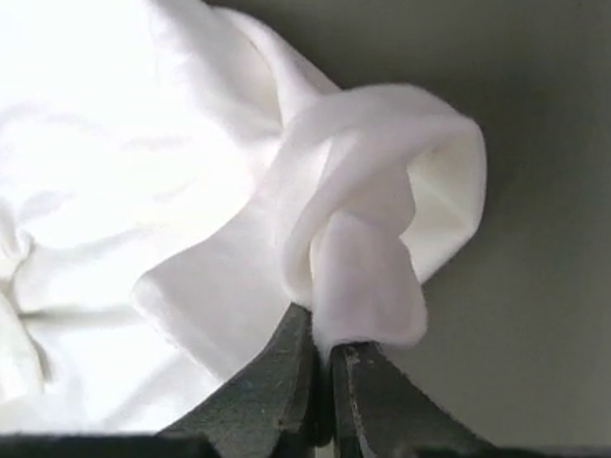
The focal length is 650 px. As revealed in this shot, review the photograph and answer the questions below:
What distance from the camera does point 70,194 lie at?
30.5 cm

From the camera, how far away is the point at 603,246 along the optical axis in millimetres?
202

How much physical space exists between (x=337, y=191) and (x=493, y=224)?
0.088 metres

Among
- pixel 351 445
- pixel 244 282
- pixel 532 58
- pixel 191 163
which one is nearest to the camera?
pixel 351 445

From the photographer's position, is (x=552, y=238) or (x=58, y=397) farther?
(x=58, y=397)

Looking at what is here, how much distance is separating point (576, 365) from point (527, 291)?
0.096 ft

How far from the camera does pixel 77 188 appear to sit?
0.995ft

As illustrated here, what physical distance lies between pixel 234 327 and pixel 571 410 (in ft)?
0.398

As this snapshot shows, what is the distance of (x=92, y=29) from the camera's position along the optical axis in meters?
0.271

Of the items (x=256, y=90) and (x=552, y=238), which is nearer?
(x=552, y=238)

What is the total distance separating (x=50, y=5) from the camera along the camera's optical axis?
0.280 meters

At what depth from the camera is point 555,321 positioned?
0.212 m

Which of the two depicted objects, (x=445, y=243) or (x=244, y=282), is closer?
(x=244, y=282)

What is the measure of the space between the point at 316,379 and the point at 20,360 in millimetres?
279

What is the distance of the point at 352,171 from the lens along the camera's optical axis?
15.2 cm

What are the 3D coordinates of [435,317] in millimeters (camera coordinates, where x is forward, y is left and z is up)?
(233, -47, -32)

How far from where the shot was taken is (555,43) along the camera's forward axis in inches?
7.88

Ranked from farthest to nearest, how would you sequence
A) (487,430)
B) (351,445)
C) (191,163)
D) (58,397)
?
(58,397) → (191,163) → (487,430) → (351,445)

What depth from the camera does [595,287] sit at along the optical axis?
0.204 meters

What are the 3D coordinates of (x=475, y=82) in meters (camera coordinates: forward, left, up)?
(0.214, -0.057, 0.049)

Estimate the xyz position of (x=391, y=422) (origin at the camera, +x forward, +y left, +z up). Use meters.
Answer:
(0.080, -0.011, -0.024)

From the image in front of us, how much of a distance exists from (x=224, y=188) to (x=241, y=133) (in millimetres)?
26

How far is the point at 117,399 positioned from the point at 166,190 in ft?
0.347
